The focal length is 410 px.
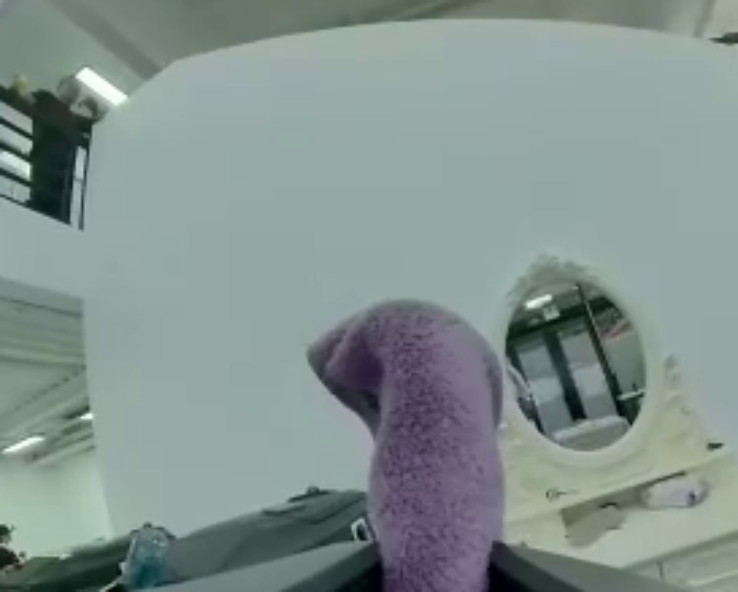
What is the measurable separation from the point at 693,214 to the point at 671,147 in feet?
0.94

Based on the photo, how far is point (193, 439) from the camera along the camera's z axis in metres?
1.68

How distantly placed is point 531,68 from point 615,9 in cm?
405.6

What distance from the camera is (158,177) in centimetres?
217.4

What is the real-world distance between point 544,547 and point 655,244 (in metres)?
1.05

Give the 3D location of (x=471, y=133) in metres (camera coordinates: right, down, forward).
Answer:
(0.383, -0.642, 1.530)

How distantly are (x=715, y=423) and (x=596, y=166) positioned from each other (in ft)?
3.23

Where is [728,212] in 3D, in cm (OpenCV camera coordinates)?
(124.3, -34.2, 110.8)

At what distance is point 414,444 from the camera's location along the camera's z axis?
0.10 meters

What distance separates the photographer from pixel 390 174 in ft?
5.28

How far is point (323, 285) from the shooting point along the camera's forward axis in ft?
5.24

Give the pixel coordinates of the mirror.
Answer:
(574,352)

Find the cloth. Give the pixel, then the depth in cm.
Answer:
(420, 566), 8.5 cm

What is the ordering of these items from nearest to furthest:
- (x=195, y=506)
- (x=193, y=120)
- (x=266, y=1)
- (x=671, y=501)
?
1. (x=671, y=501)
2. (x=195, y=506)
3. (x=193, y=120)
4. (x=266, y=1)

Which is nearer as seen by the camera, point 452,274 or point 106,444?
point 452,274

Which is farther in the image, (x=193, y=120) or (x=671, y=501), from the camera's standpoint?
(x=193, y=120)

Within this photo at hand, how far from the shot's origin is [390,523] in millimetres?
92

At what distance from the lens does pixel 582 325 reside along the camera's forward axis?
124.2 centimetres

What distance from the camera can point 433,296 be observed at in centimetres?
140.9
